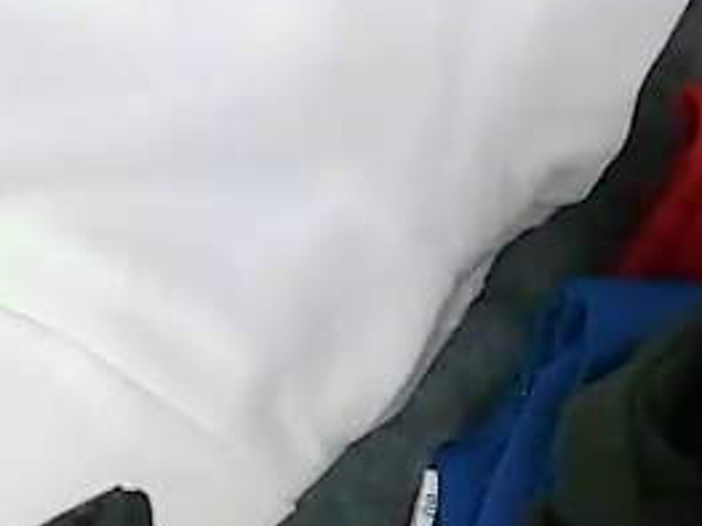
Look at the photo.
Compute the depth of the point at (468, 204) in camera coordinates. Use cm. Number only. 19.7
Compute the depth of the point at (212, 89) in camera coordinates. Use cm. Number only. 19.9
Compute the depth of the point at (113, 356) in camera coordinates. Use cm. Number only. 21.1
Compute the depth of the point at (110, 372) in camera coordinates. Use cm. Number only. 21.1
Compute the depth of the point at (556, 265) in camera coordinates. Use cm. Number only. 22.1
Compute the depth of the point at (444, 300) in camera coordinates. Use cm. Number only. 20.9
